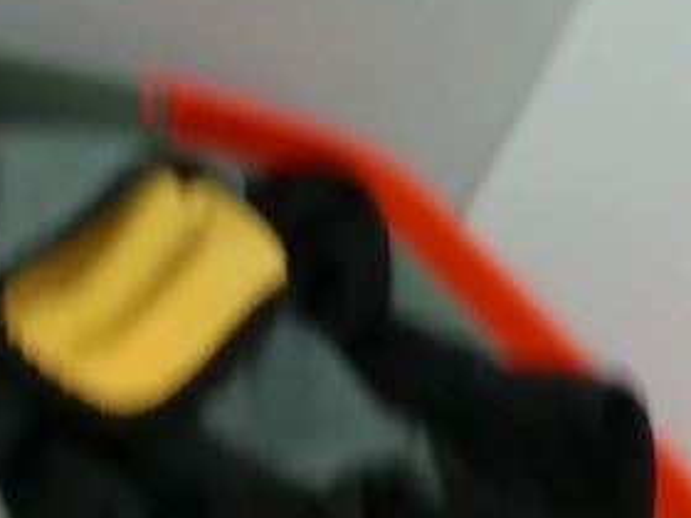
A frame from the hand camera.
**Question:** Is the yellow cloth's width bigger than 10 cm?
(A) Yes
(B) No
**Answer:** (B)

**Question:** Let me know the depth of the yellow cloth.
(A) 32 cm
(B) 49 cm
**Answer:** (B)

